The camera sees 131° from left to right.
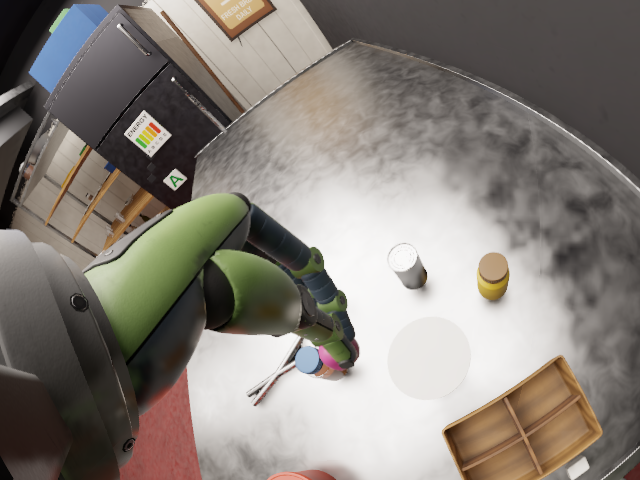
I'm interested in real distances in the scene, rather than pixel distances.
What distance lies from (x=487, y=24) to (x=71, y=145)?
12.450 feet

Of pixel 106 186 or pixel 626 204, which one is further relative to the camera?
pixel 106 186

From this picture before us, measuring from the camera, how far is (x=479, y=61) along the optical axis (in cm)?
79.9

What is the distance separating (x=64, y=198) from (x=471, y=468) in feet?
14.24

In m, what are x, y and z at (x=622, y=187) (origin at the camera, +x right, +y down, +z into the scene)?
(0.662, -0.115, 0.348)

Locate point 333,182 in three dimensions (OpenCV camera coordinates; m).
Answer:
(0.041, -0.173, 0.833)

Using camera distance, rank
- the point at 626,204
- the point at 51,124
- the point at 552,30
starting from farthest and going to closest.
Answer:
the point at 51,124 → the point at 552,30 → the point at 626,204

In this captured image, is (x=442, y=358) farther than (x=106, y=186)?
No

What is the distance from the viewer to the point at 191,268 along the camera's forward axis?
6.9cm

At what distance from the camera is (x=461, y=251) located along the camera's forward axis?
0.52m

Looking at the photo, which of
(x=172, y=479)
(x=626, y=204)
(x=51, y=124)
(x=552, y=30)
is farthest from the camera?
(x=51, y=124)

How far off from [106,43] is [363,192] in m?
1.72

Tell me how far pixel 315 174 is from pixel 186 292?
0.87m

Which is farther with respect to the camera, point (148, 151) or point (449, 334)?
point (148, 151)

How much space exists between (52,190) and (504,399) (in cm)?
437.8

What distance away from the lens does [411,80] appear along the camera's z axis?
2.996 ft

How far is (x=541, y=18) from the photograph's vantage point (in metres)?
0.40

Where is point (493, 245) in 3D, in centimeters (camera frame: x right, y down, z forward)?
(34.6, 1.1, 48.7)

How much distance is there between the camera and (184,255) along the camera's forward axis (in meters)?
0.07

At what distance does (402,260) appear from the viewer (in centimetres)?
48.1

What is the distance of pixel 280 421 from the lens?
0.53 meters

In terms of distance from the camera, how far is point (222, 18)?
77.84 inches

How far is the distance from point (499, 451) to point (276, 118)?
149.2cm
